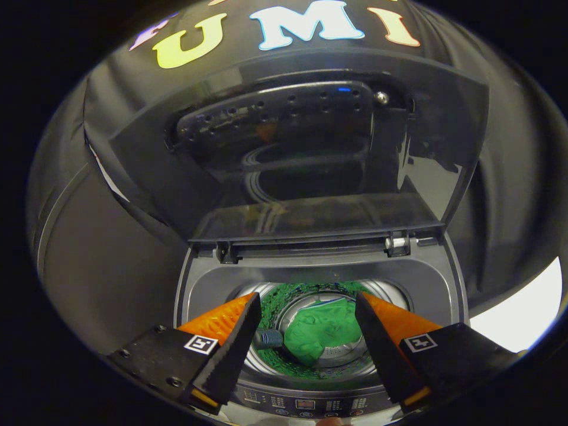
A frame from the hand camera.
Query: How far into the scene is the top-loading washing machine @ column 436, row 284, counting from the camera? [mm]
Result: 157 mm
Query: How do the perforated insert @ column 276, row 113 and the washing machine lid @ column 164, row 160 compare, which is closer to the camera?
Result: The perforated insert
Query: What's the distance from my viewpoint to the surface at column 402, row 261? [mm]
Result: 185 mm
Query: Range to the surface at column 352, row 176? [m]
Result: 0.161 m
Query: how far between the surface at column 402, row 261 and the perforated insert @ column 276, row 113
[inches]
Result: 8.6 in
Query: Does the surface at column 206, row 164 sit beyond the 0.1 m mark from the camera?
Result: Yep
